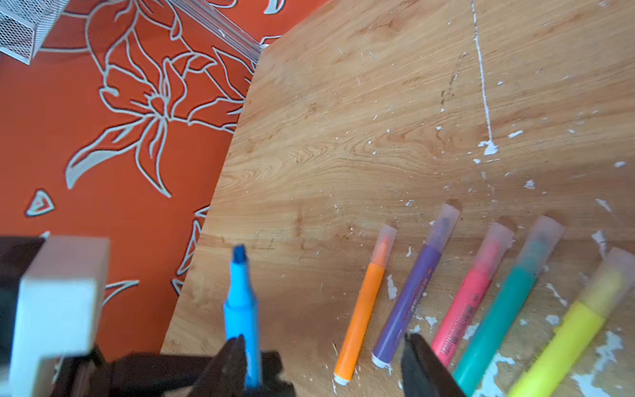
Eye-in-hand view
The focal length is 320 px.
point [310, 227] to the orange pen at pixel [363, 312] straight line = 13.7 centimeters
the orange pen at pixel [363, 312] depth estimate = 29.5 centimeters
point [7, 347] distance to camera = 10.4 centimeters
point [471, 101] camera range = 28.8 centimeters
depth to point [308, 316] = 35.7 centimeters
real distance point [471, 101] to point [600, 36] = 9.7 centimeters
